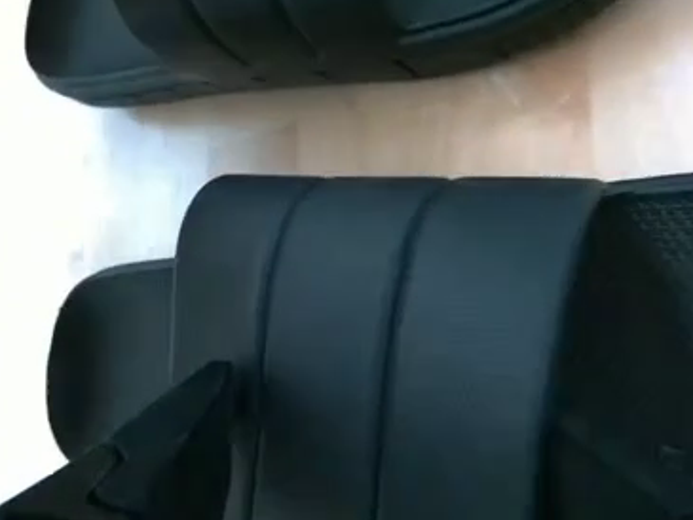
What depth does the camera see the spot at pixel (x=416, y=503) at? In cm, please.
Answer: The camera is 9.2 cm from the spot at pixel (x=416, y=503).
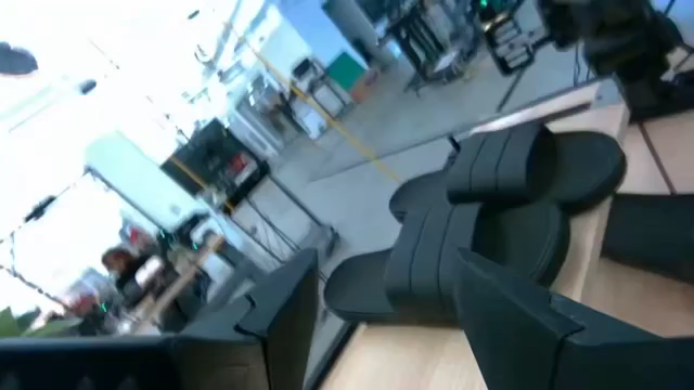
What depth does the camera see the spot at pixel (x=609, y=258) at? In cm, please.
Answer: The camera is 37.5 cm from the spot at pixel (x=609, y=258).
